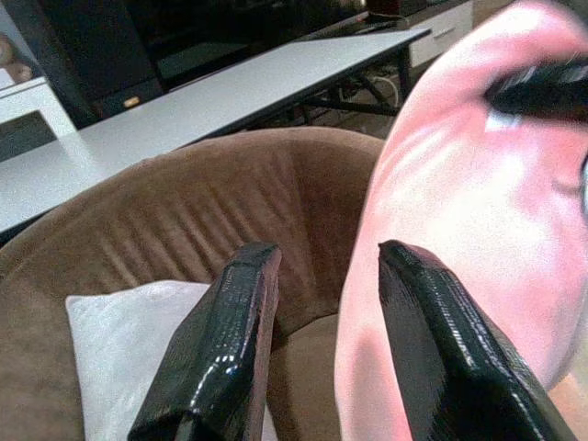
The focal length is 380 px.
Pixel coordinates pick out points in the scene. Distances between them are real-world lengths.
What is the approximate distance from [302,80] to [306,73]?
0.057 meters

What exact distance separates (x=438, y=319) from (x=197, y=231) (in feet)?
1.948

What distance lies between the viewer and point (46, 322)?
0.510m

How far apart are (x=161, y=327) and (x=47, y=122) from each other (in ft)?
3.205

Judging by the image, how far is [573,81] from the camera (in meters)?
0.204

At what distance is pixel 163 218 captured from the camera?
0.617 meters

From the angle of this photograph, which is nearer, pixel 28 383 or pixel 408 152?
pixel 408 152

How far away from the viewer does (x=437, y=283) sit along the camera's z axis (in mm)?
74

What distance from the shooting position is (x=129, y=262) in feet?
1.920

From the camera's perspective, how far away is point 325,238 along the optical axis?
25.86 inches

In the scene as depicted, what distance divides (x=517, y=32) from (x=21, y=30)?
1530mm

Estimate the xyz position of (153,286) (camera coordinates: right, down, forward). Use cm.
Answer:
(-20.1, 9.1, 52.8)

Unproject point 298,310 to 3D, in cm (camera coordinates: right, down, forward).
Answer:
(0.2, 16.5, 70.3)

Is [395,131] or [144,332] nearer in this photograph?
[395,131]

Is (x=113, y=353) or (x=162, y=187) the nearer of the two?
(x=113, y=353)

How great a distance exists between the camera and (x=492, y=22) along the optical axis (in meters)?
0.237

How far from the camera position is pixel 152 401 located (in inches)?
2.29

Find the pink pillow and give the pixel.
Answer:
(478, 211)
